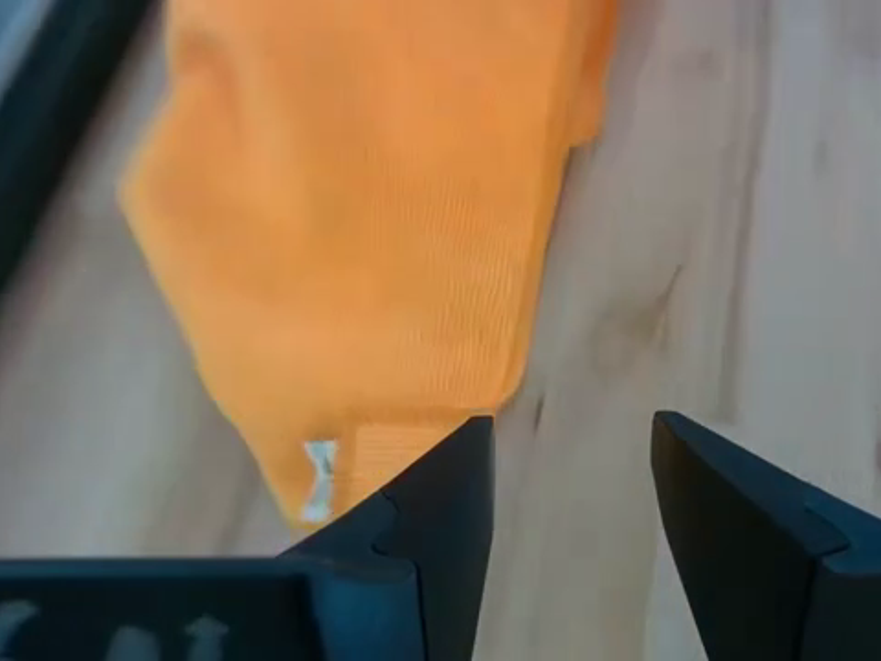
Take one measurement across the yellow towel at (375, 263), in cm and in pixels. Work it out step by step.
Actual size: about 12.4 cm
Opposite edges: (149, 263), (542, 263)
Size in the image = 542 - 149 = 393 px
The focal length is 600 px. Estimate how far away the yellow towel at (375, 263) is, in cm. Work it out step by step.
Depth = focal length * actual size / size in the image = 600 * 12.4 / 393 = 18.9 cm
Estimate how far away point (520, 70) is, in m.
0.213
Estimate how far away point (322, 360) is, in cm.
17.8
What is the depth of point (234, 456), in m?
0.186
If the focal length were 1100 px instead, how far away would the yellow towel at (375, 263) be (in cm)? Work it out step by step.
Depth = focal length * actual size / size in the image = 1100 * 12.4 / 393 = 34.7 cm
